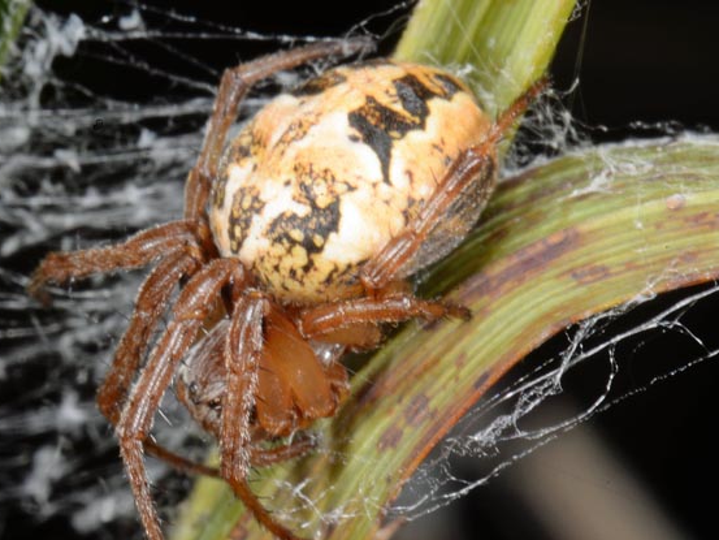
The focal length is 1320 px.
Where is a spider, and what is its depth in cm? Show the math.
Position in the image: (290, 263)
Edge pixels: (130, 482), (431, 68)
Apparent span = sqrt((431 - 130)^2 + (482 - 68)^2) = 512 px
Real span: about 1.2 cm
Distance from the camera = focal length * real span / apparent span = 1320 * 1.2 / 512 = 3.1 cm
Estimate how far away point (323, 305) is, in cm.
3.2
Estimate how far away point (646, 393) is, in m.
0.04
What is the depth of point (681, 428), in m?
0.04
